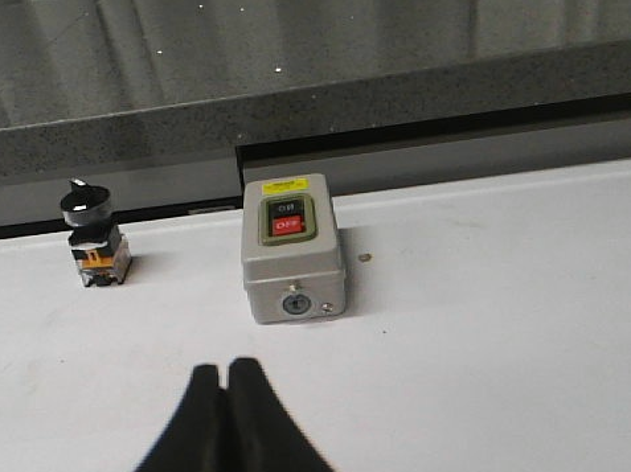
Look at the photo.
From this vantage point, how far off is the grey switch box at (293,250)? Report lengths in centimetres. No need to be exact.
37
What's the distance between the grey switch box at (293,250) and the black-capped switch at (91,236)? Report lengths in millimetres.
148
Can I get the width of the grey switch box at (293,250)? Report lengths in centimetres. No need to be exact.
6
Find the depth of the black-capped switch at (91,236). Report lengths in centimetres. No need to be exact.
44
